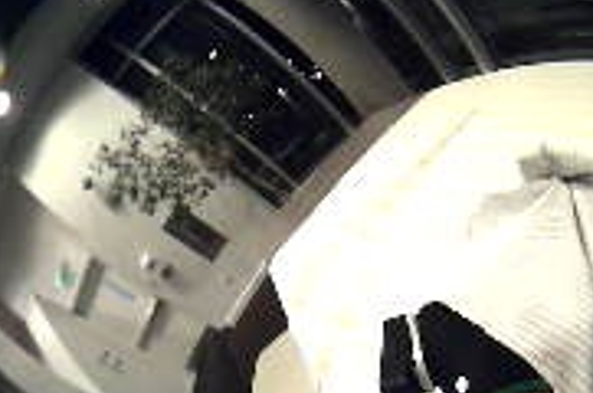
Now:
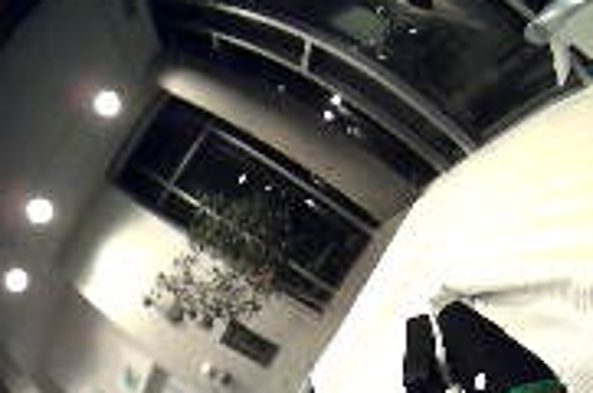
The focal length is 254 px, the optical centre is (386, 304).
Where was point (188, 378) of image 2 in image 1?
[127, 271]
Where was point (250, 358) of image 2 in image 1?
[196, 250]
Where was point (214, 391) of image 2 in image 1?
[154, 285]
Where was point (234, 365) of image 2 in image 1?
[177, 256]
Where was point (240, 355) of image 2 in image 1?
[185, 246]
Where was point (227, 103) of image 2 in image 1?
out of view
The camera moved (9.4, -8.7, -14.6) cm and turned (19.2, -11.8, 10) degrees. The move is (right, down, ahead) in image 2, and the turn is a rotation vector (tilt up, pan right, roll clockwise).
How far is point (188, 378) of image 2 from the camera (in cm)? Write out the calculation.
In image 1: (127, 271)
Lens distortion: too large to triangulate
Depth by eye ≈ 246.7 cm
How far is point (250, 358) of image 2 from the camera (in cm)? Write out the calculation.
In image 1: (196, 250)
Lens distortion: too large to triangulate
Depth by eye ≈ 276.2 cm
